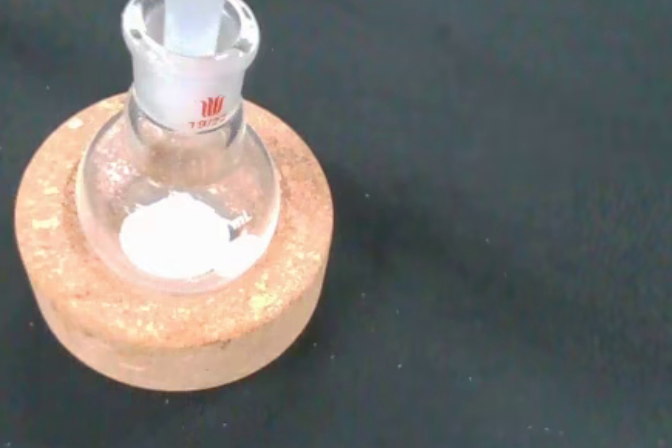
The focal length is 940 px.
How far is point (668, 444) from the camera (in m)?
0.265
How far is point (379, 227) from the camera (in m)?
0.285
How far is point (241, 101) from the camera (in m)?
0.212
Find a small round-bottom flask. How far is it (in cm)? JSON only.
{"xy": [178, 179], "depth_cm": 22.0}
